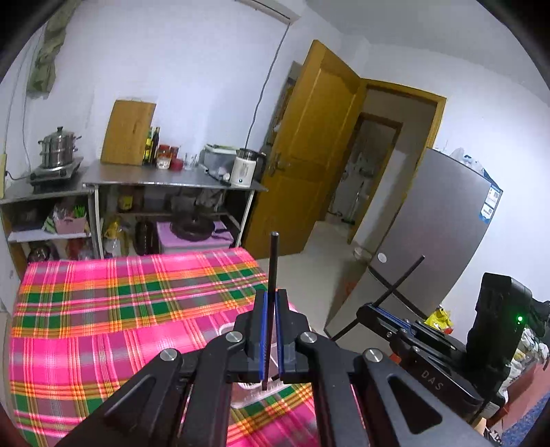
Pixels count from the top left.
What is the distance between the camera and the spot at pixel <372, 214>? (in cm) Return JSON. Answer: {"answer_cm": 280.8}
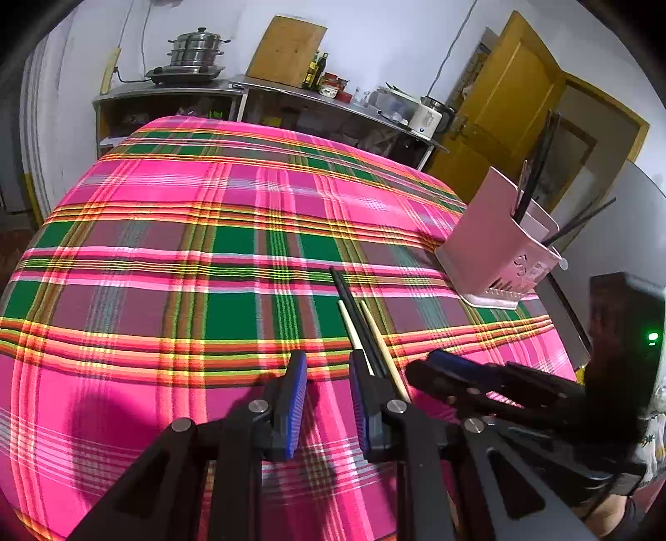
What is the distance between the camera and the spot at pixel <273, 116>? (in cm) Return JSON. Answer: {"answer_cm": 117.0}
